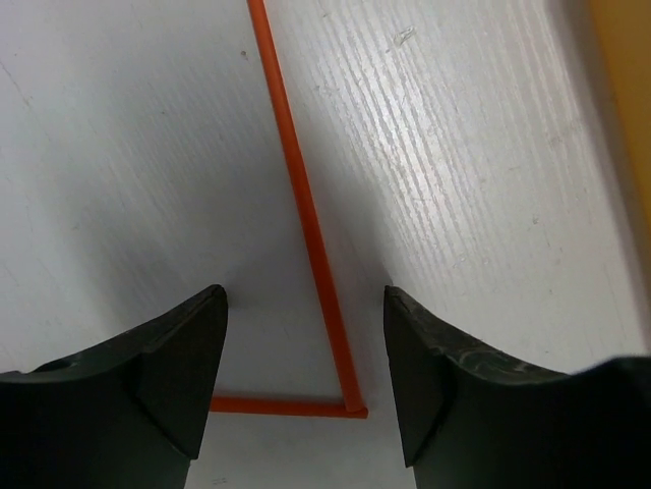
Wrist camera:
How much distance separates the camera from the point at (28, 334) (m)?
The camera sees the point at (28, 334) at a depth of 0.156 m.
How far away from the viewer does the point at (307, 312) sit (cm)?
The depth of the point at (307, 312) is 15.4 cm.
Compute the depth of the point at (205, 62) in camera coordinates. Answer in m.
The point at (205, 62) has a depth from the camera of 0.130 m.
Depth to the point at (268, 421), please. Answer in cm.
Measured from the camera, the point at (268, 421) is 16.7 cm away.
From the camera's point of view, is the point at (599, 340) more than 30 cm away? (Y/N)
N
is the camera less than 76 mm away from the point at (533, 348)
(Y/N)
N
